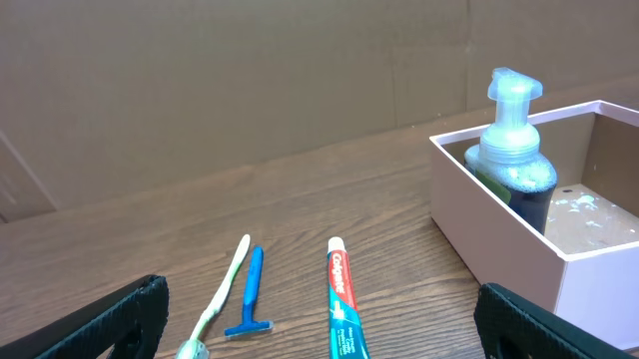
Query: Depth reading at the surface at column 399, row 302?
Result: 29.0 centimeters
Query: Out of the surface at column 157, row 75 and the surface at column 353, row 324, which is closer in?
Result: the surface at column 353, row 324
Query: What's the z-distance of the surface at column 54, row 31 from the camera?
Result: 46.6 centimeters
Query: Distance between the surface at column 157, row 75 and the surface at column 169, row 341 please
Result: 40.4 centimeters
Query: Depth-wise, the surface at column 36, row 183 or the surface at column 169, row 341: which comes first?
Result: the surface at column 169, row 341
